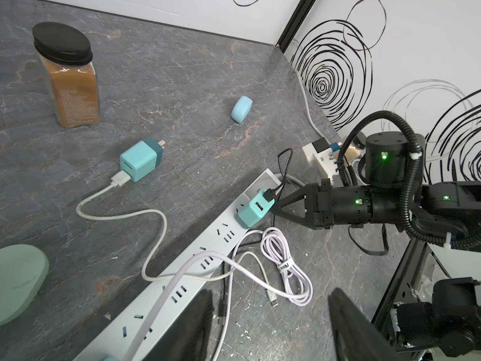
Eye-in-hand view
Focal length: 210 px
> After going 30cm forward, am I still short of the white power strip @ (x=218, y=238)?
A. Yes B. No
B
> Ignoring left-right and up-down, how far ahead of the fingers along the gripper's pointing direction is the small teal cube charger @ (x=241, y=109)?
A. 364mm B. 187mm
A
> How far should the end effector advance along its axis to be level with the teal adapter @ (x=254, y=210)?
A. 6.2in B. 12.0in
A
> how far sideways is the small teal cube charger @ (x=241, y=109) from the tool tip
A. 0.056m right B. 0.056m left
B
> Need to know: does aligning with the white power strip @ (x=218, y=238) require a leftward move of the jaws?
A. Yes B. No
A
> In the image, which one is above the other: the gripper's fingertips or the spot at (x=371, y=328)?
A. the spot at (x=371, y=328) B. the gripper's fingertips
B
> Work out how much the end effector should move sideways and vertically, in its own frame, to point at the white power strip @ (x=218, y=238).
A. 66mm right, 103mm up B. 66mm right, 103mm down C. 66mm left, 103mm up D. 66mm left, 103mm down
D
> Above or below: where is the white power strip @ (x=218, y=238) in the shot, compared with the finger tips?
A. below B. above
B
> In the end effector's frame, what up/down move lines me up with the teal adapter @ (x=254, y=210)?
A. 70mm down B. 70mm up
A
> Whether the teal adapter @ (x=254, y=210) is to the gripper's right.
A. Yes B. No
B
